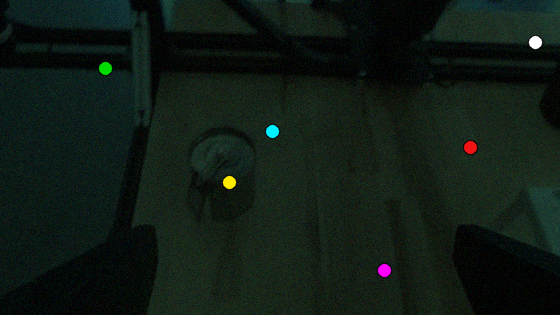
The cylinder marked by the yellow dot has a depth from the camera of 46.8cm.
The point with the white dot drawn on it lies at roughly 76.8cm from the camera.
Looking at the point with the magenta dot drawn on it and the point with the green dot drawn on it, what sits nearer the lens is the point with the magenta dot drawn on it.
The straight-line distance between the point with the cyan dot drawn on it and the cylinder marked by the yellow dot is 17.0cm.
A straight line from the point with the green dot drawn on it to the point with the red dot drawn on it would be 57.1cm long.
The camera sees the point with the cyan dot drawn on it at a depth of 61.9cm.
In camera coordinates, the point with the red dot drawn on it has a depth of 62.4cm.
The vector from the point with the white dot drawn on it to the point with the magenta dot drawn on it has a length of 54.1cm.
